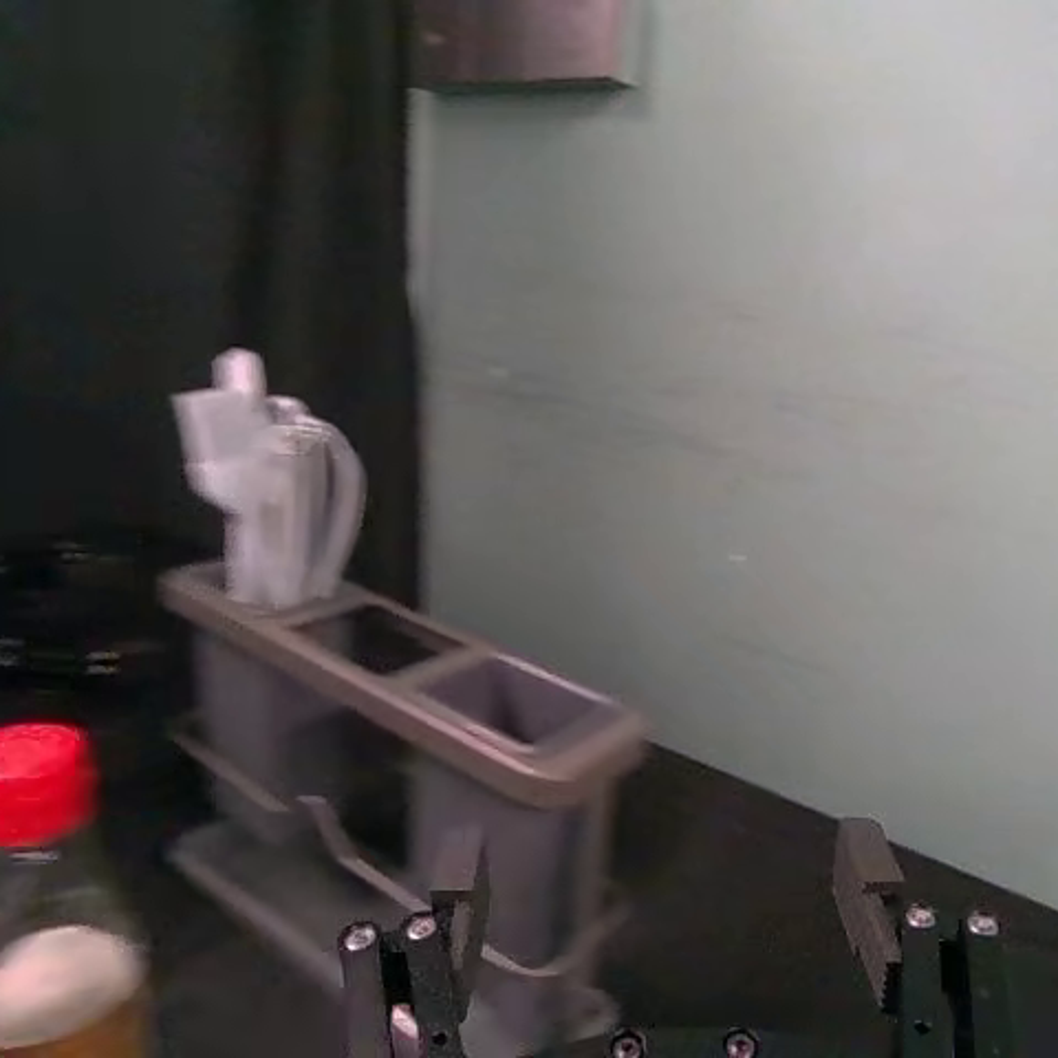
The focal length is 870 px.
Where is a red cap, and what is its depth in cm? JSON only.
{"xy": [23, 776], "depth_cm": 23.1}
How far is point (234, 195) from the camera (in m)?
0.879
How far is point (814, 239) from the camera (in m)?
0.763
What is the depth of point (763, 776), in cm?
91.3
